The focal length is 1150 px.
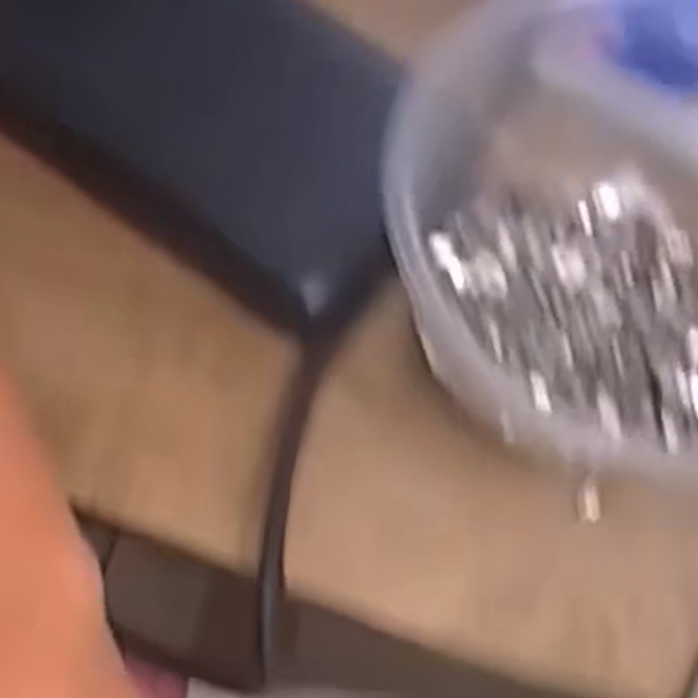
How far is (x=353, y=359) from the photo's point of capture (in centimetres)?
26.9

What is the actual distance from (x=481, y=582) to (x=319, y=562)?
0.122 feet

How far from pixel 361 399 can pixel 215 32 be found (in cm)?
10.3

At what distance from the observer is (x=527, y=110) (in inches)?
12.63

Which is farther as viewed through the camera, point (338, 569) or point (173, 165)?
point (173, 165)

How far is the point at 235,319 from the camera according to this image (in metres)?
0.281

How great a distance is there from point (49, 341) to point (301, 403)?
2.43 inches

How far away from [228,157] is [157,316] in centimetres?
4.4

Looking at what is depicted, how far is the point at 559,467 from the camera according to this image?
271mm

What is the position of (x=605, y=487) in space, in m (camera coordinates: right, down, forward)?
(0.059, 0.032, 0.272)

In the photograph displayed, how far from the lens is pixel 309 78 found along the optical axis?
0.927 feet

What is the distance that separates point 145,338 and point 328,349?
0.045 m

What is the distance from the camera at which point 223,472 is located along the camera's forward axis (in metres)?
0.266

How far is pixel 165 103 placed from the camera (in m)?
0.289

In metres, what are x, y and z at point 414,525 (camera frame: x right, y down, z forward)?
(0.015, 0.040, 0.264)

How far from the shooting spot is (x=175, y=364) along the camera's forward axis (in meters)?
0.277

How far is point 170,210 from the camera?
286 millimetres

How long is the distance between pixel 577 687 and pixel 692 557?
0.041 meters

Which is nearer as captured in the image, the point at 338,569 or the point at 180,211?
the point at 338,569

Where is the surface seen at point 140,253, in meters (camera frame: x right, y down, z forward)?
(-0.052, -0.024, 0.284)
